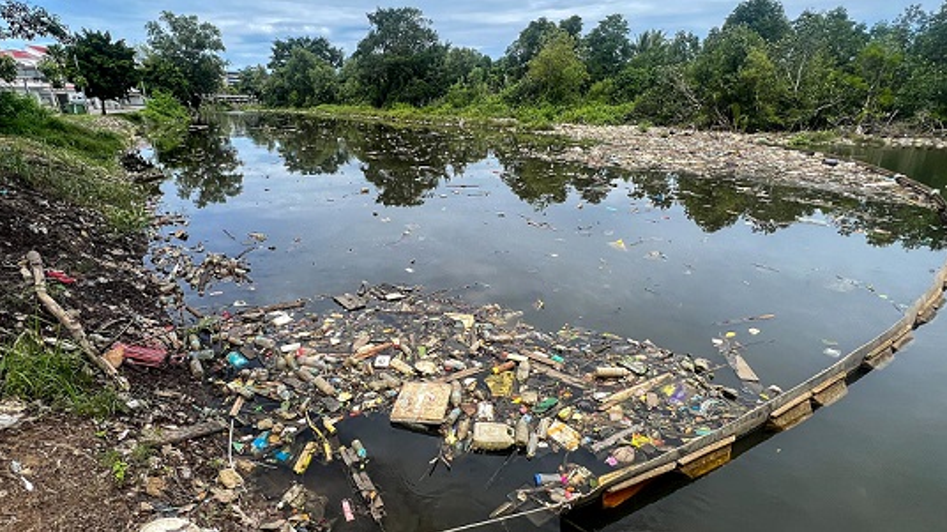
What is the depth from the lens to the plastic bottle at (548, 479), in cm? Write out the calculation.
Edge pixels: (533, 479), (567, 479)
Actual size across the line of sight: about 28.8 cm
Size in pixels = 567 - 533 = 34 px
Focal length: about 480 px
Distance = focal length * actual size / size in pixels = 480 * 28.8 / 34 = 406.6 cm
